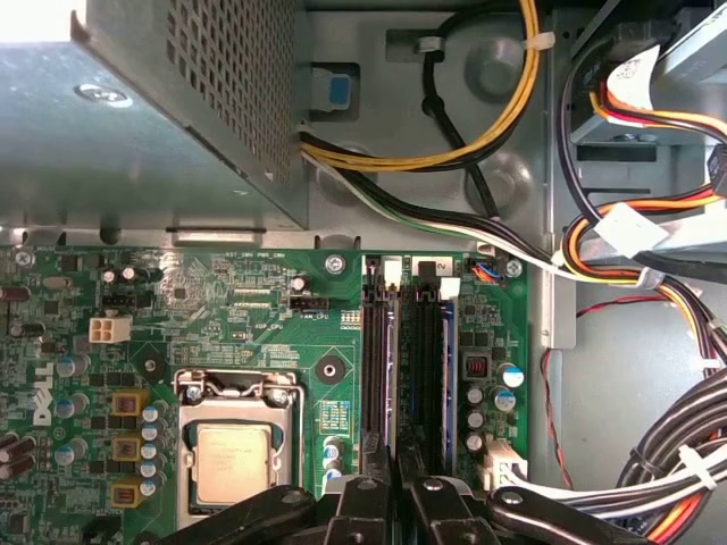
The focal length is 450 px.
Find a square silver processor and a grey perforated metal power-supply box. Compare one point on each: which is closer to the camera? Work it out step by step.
Square silver processor: at (232, 460), depth ≈ 17.9 cm
Grey perforated metal power-supply box: at (170, 114), depth ≈ 6.7 cm
Depths: 6.7 < 17.9
Closer: grey perforated metal power-supply box
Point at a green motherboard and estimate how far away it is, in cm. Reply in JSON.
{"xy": [227, 318], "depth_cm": 18.6}
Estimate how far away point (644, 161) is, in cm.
18.8
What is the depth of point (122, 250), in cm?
18.8
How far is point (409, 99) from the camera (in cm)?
19.6
